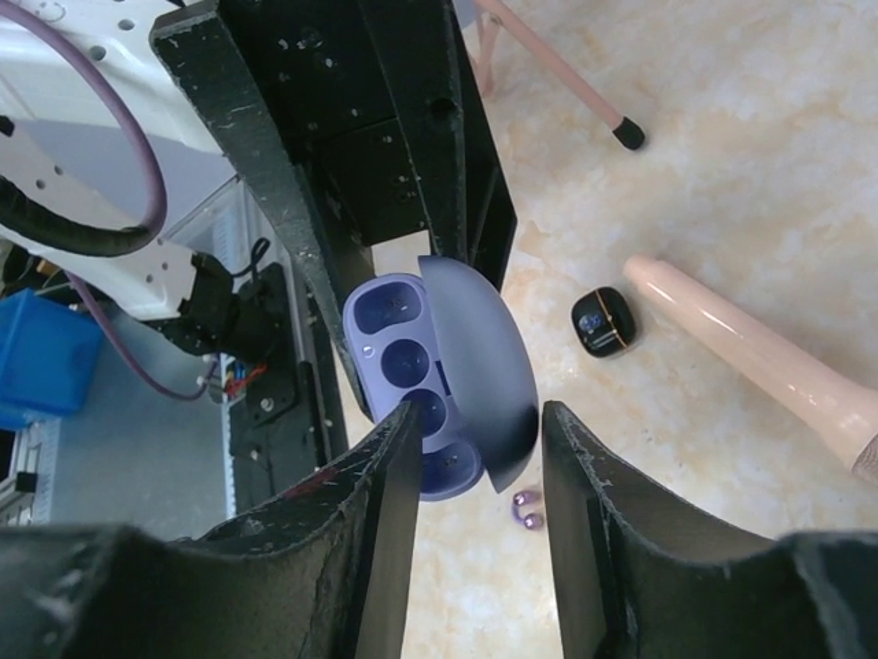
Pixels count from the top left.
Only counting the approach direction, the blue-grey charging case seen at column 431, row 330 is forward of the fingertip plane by 2 cm.
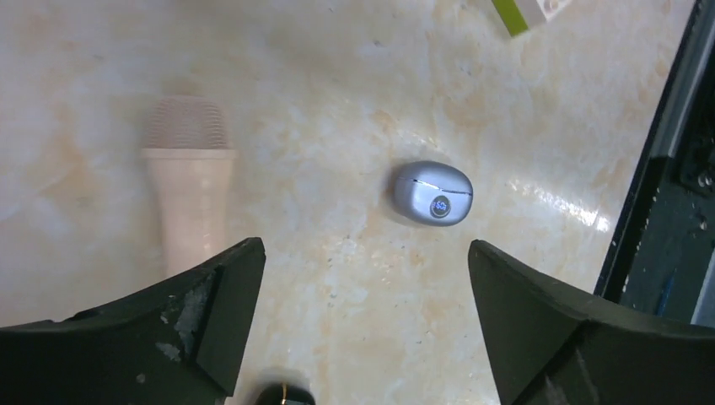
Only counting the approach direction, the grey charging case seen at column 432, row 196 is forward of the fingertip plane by 9 cm.
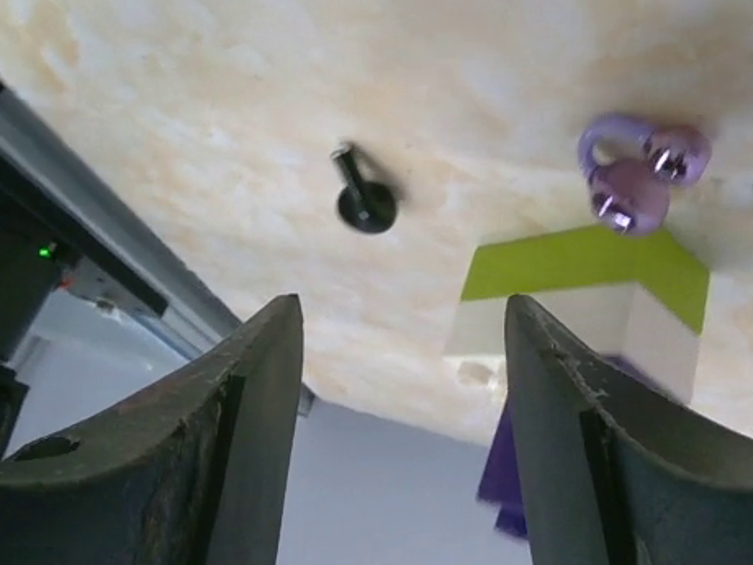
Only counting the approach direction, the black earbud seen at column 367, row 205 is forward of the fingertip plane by 5 cm.
